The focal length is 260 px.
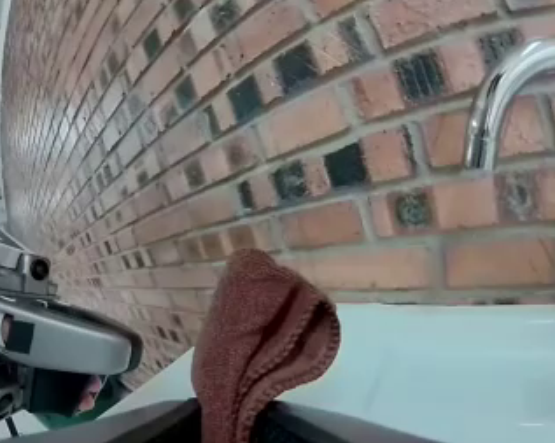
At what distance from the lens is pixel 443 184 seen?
24.6cm

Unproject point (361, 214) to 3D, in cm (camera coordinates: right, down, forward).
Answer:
(9.5, -0.9, 30.1)

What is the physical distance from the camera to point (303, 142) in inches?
12.38

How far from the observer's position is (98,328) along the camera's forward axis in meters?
0.123

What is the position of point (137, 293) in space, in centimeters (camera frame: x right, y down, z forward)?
(-43.3, 21.4, 72.4)

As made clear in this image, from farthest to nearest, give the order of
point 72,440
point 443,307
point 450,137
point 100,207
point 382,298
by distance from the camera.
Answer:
point 100,207 → point 382,298 → point 443,307 → point 450,137 → point 72,440

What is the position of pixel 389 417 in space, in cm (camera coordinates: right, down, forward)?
(11.5, 18.2, 20.6)

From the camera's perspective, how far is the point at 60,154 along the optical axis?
31.18 inches

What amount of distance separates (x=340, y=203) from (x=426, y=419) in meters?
0.240

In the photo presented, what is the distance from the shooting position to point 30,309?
108 millimetres

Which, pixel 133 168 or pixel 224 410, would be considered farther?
pixel 133 168

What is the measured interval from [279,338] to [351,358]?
0.242 metres

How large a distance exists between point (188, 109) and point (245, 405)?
1.373 ft

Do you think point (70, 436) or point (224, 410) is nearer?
point (70, 436)

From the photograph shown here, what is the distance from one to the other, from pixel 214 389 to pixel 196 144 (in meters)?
0.388

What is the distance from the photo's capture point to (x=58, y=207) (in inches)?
38.85

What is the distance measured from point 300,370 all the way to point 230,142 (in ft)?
1.108

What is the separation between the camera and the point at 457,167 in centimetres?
23.5

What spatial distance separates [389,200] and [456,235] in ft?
0.251

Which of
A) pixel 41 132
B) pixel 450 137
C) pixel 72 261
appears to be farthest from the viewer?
pixel 72 261

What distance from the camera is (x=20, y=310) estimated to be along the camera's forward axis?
101 millimetres

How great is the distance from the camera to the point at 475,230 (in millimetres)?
238

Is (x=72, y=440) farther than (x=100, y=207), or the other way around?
(x=100, y=207)
